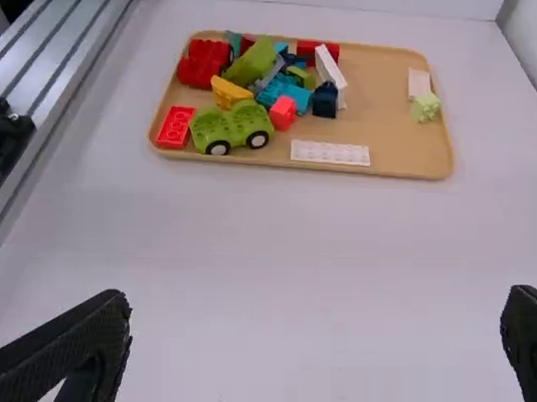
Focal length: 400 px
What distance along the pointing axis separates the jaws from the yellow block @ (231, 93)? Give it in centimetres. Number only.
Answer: 41.9
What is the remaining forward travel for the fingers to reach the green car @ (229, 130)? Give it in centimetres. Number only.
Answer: 36.6
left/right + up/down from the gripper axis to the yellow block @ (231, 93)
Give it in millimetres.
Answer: 109 left, 64 down
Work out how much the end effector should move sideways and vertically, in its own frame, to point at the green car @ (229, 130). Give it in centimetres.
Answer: 10.4 left, 9.3 down
